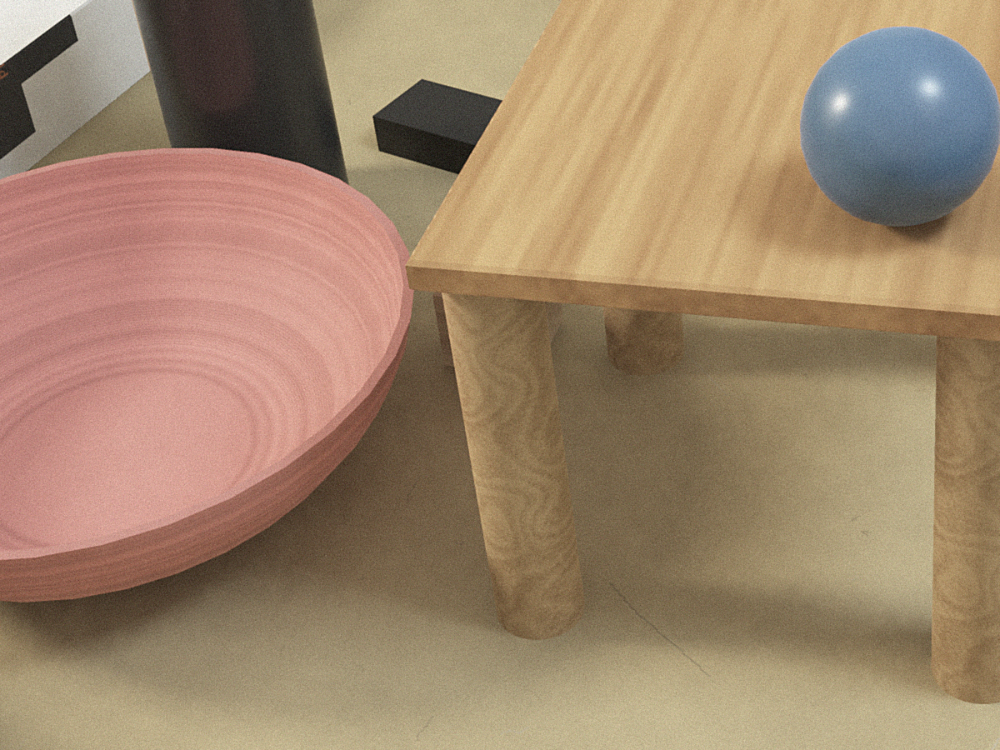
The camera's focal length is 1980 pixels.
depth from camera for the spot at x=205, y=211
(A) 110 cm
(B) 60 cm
(B)
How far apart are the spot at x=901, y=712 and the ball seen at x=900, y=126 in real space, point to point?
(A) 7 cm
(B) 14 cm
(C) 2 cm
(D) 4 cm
(B)
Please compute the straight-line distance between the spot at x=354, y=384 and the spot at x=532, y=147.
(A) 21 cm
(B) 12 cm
(B)
